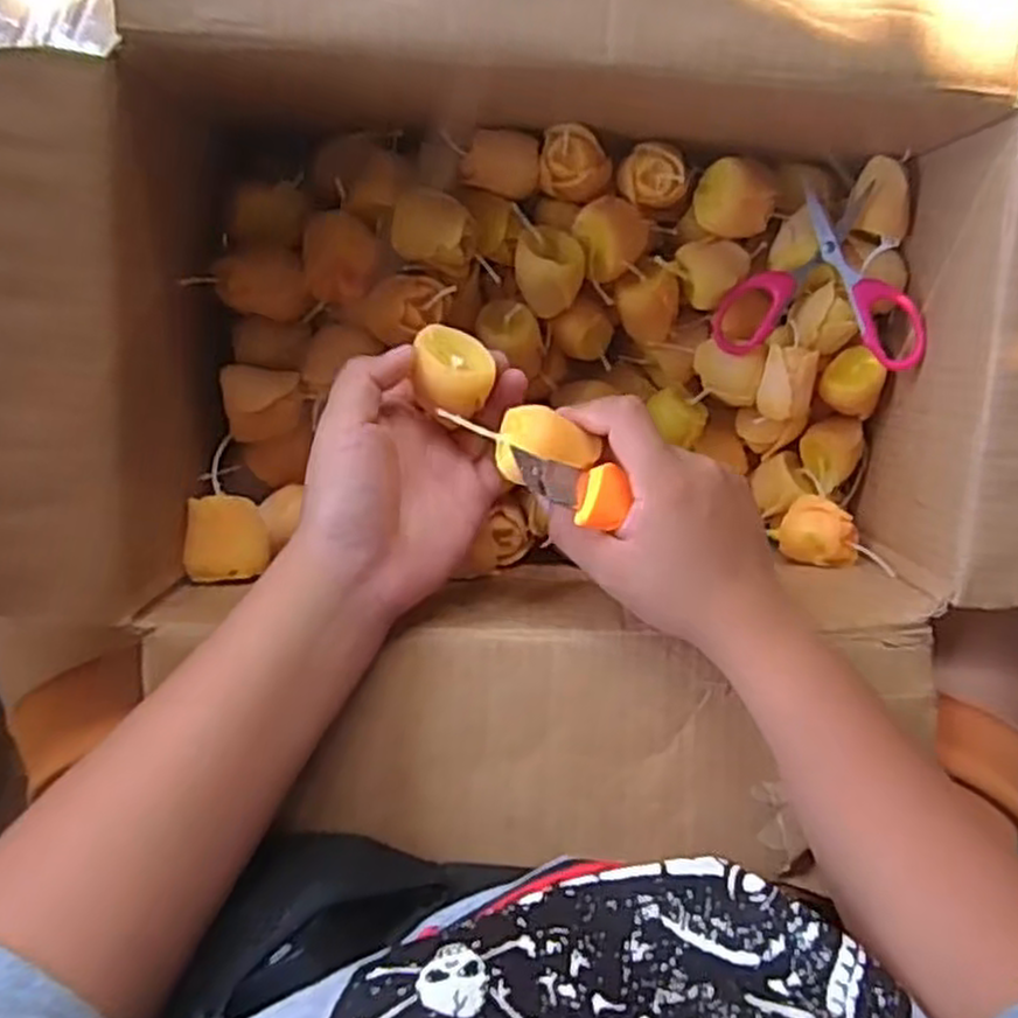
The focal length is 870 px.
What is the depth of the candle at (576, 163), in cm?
45.2
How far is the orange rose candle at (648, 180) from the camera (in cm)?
47.0
